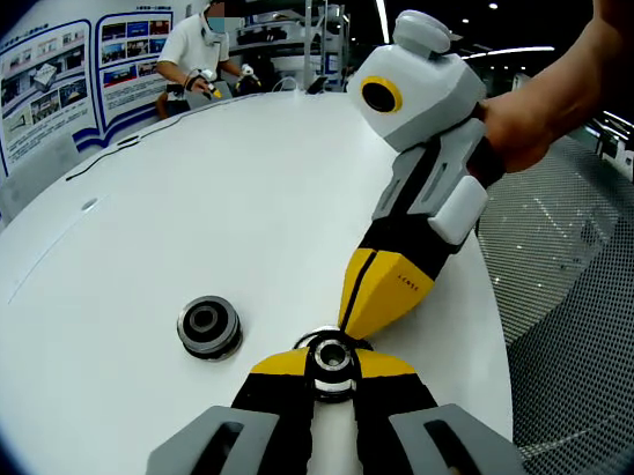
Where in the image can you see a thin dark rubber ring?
[301,339]

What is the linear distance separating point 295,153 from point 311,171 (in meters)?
0.089

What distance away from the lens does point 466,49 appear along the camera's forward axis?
385.9cm

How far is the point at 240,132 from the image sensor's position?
0.553 m

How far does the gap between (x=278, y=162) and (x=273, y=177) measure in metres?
0.059

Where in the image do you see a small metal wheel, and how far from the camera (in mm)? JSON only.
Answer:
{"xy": [330, 361], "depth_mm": 128}

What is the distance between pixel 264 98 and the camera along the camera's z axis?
1156 mm

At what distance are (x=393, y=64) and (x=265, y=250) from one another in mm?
176

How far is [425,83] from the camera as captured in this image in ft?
0.330

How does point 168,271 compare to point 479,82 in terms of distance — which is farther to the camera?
point 168,271

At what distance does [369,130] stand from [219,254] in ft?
1.660

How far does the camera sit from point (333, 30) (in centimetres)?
261.8

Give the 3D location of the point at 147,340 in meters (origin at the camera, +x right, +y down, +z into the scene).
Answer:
(-0.125, 0.075, 0.136)

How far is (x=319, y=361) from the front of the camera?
0.118 m

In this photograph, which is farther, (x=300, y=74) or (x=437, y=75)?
(x=300, y=74)

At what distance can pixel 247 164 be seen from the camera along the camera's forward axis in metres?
0.375

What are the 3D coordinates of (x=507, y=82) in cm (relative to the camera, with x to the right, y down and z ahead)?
(478.6, -398.2, 384.3)

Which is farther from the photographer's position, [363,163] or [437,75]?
[363,163]

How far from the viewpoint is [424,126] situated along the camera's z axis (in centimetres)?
12.5
